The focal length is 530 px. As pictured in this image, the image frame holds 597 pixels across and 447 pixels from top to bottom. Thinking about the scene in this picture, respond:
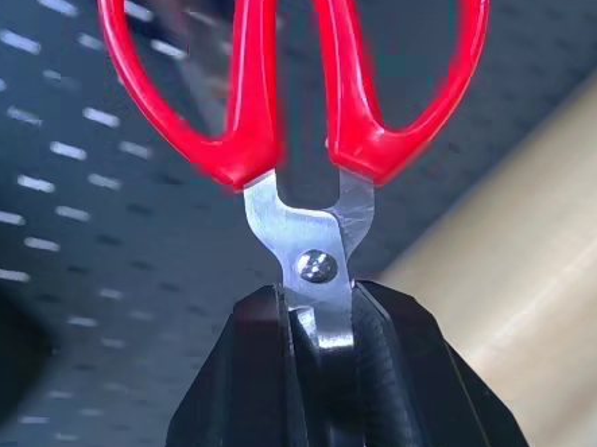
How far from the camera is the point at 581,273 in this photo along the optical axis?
0.955 feet

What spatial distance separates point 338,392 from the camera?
3.61 inches

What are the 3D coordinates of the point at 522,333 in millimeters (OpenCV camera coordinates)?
(121, 60, 290)

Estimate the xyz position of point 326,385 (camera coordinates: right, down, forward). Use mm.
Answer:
(5, 29, 92)

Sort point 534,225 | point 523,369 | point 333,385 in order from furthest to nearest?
1. point 534,225
2. point 523,369
3. point 333,385

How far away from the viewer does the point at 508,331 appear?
29.5cm

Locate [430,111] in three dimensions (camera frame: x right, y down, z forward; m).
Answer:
(0.024, -0.021, 0.100)

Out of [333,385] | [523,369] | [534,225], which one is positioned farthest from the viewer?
[534,225]

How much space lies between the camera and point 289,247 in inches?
3.76

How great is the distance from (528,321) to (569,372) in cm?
3.7

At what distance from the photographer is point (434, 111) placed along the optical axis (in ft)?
0.33

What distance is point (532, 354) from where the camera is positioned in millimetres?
278

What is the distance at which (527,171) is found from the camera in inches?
14.23

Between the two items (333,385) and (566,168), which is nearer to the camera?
(333,385)

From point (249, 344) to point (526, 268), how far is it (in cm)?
27.9

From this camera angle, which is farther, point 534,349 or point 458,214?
point 458,214

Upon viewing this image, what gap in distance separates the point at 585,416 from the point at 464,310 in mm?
92

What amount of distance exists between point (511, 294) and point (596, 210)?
2.69 inches

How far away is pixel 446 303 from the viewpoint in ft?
1.09

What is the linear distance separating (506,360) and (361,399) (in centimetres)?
22.4

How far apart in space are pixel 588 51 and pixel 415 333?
0.40 m

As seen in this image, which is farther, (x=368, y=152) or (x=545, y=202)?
(x=545, y=202)

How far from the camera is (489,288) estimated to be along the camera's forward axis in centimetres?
32.1
